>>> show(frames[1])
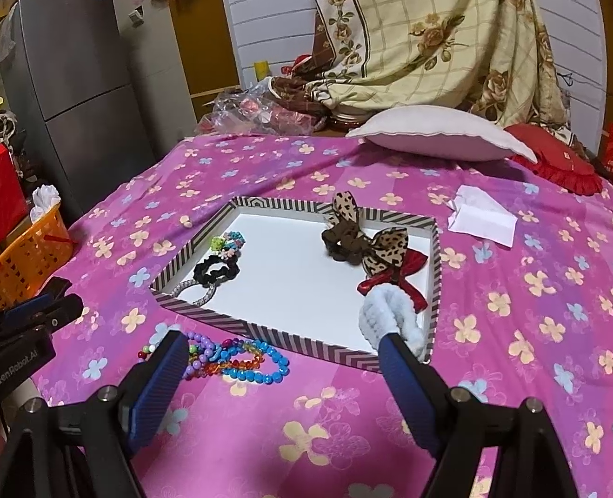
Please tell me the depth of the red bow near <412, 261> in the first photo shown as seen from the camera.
Approximately 34.4cm.
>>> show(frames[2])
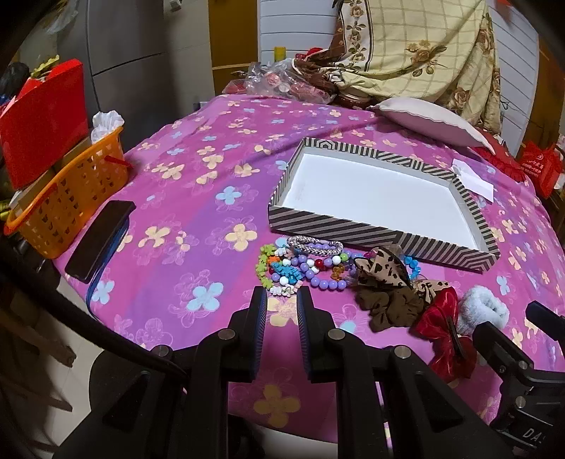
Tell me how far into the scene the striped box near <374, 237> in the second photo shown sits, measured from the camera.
I'd say 22.9cm.
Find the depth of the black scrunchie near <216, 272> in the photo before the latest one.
About 35.8cm from the camera.
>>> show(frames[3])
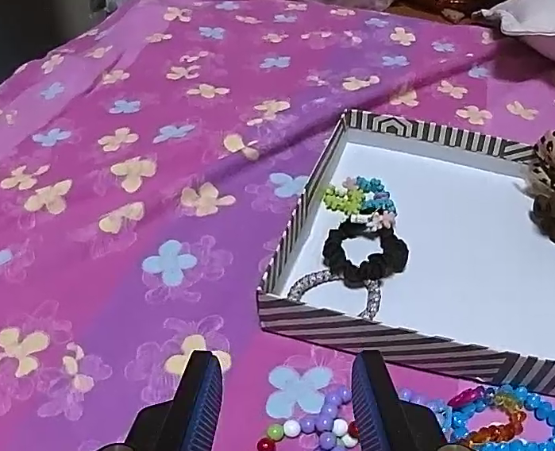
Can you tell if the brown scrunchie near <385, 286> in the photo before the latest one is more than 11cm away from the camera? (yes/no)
yes
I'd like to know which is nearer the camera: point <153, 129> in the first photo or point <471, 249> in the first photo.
Point <471, 249> in the first photo sits closer.
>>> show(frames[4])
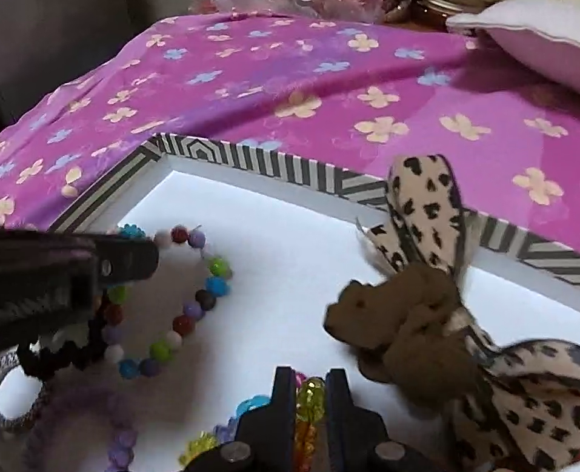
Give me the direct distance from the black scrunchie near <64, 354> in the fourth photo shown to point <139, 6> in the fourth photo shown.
approx 170.5cm
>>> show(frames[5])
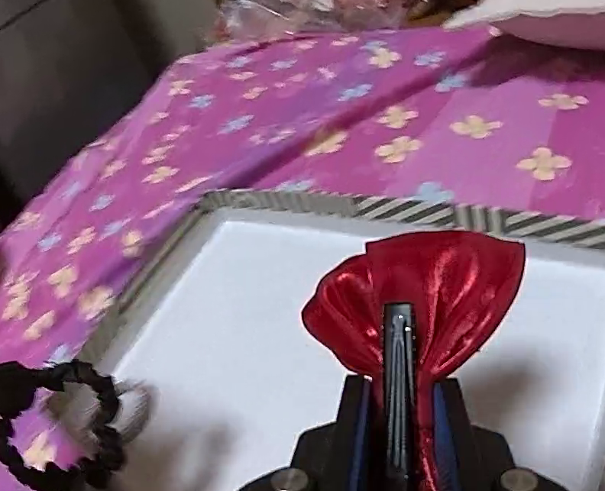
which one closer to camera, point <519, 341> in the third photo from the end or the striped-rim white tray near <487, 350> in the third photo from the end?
The striped-rim white tray near <487, 350> in the third photo from the end is nearer.
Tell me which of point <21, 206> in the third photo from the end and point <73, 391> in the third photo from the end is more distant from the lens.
Probably point <21, 206> in the third photo from the end.
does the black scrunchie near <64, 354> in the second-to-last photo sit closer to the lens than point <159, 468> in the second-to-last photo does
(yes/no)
no
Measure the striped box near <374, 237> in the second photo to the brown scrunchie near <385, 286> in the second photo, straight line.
~6.3cm
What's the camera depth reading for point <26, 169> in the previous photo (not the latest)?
It's roughly 36.2cm from the lens.
